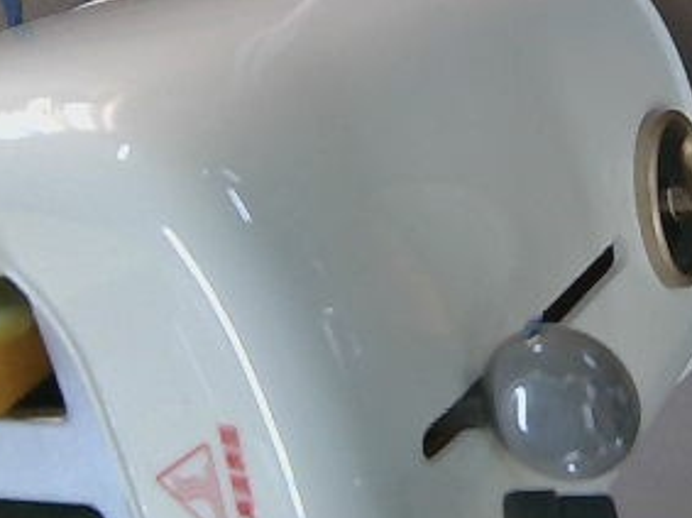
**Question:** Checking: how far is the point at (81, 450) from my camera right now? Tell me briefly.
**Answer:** The distance between the lens and the point at (81, 450) is 194 millimeters.

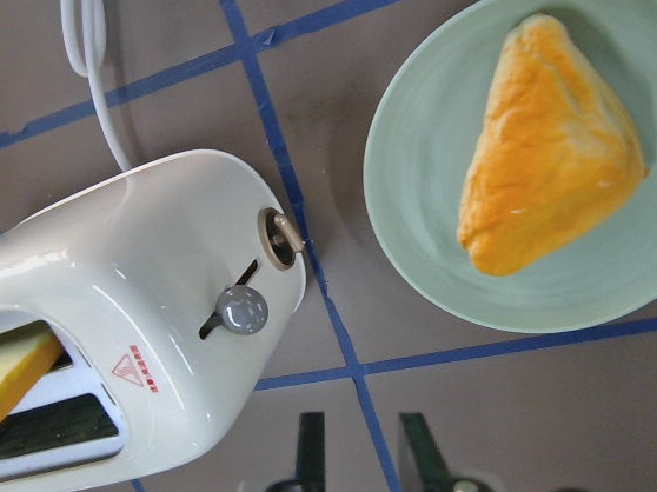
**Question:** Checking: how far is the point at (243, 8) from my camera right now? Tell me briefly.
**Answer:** The distance between the lens and the point at (243, 8) is 321 millimeters.

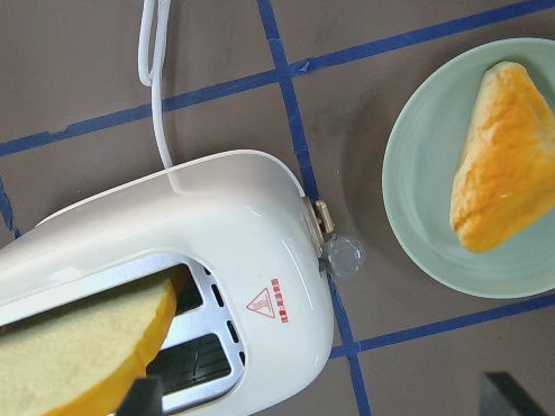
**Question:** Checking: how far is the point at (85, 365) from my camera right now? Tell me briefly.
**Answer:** The distance between the lens and the point at (85, 365) is 226 millimeters.

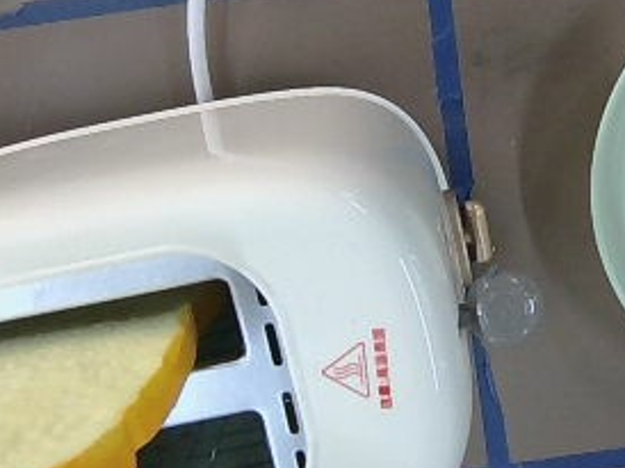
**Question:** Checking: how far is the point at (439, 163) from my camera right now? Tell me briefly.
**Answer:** The distance between the lens and the point at (439, 163) is 438 millimeters.

